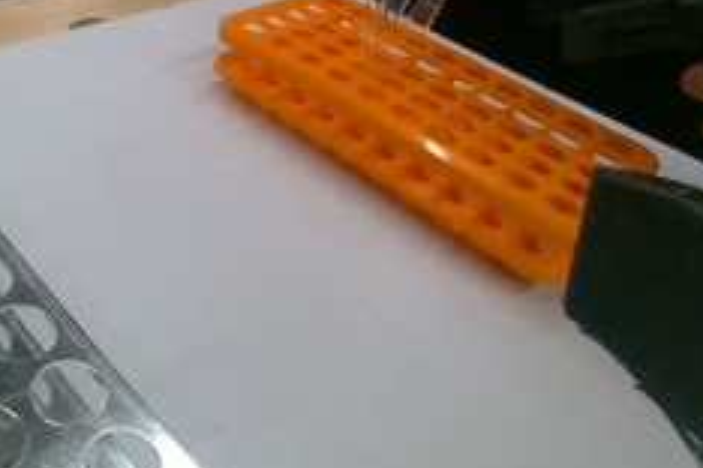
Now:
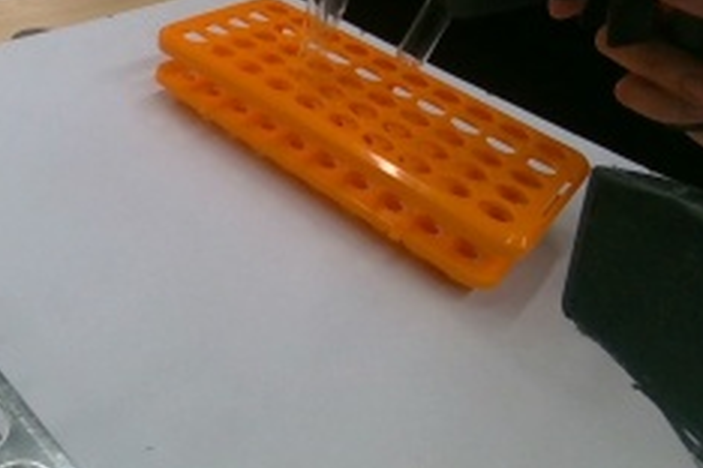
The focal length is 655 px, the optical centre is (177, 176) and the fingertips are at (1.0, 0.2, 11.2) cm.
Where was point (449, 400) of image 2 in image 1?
[512, 393]
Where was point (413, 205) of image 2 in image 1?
[475, 197]
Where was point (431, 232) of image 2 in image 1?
[493, 225]
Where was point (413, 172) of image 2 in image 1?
[476, 164]
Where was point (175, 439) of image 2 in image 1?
[245, 419]
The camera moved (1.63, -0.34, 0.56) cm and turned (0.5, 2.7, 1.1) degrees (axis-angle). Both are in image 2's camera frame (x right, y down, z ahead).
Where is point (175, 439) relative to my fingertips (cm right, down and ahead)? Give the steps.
Same point in image 1: (245, 419)
Lens distortion: small
With the camera's turn undone = (245, 419) rotated by (-0.5, -2.7, -1.1) degrees = (219, 423)
Shift in x = 219 - 175 = 44 px
Pixels from centre = 219 - 177 = 42 px
Depth = (focal length * move right - pixels from centre * move ahead) / shift = (655 * 1.63 - 42 * 0.56) / 44 = (1067.65 - 23.52) / 44 = 1044.13 / 44 = 23.7 cm
Right of the camera = (x - centre x) * depth / focal length = (175 - 177) * 23.7 / 655 = -0.1 cm
Down from the camera = (y - centre y) * depth / focal length = (439 - 176) * 23.7 / 655 = 9.5 cm
Offset = (right, down, depth) - fingertips = (-0.1, 9.5, 23.7) - (1.0, 0.2, 11.2) = (-1.1, 9.3, 12.5) cm
Is that point where the fingertips would close? no
